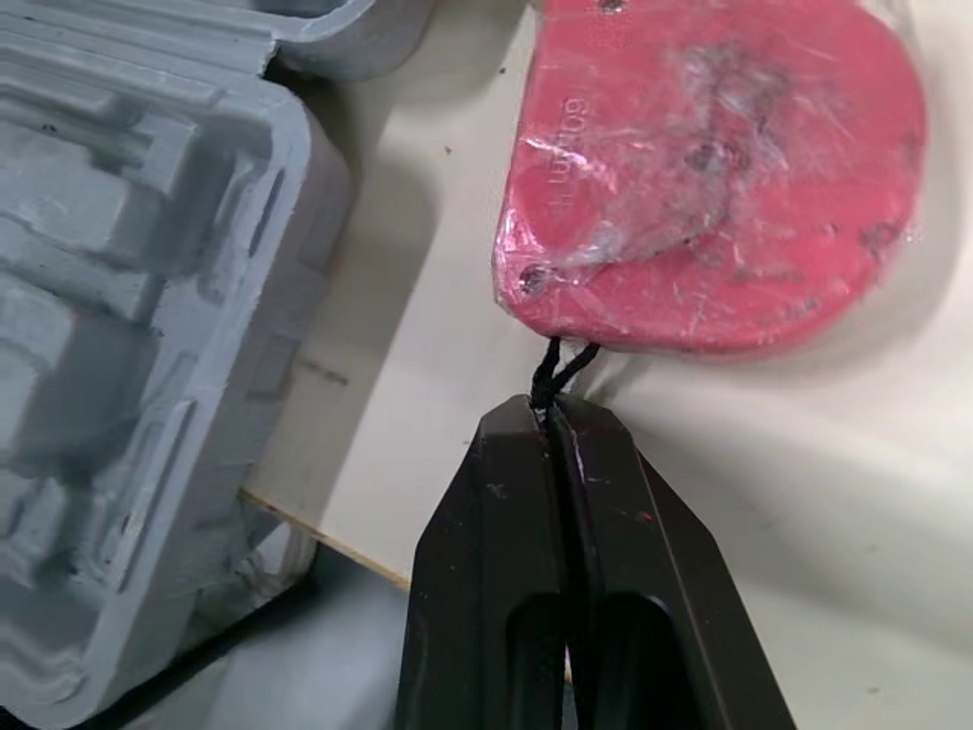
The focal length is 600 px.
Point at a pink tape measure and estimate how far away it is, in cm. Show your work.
Location: (715, 181)
Opposite edges: (510, 176), (920, 176)
Apparent size = 920 − 510 = 410 px
Physical size ≈ 5.3 cm
Depth = focal length × physical size ÷ apparent size = 600 × 5.3 ÷ 410 = 7.8 cm
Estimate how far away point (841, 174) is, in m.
0.075
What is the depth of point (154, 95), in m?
0.115
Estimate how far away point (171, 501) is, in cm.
10.0
